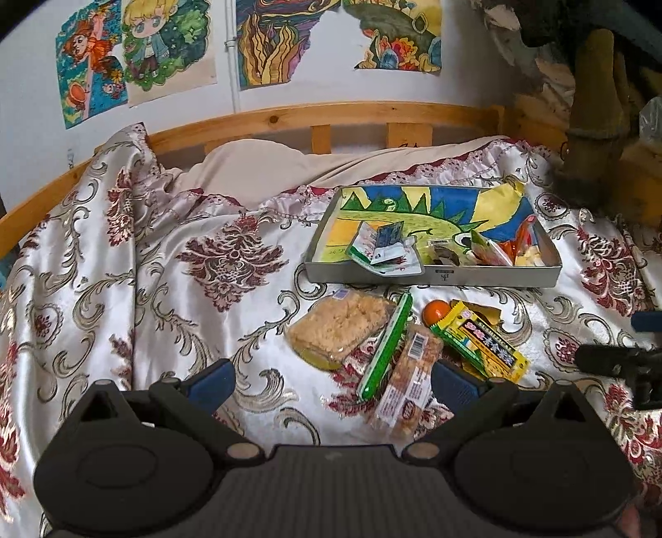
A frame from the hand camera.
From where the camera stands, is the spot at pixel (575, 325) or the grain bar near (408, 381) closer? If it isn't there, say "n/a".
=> The grain bar near (408, 381).
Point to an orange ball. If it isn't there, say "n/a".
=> (437, 311)
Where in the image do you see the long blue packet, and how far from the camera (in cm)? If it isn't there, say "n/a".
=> n/a
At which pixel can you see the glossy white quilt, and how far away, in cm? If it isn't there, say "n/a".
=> (174, 265), 39.1 cm
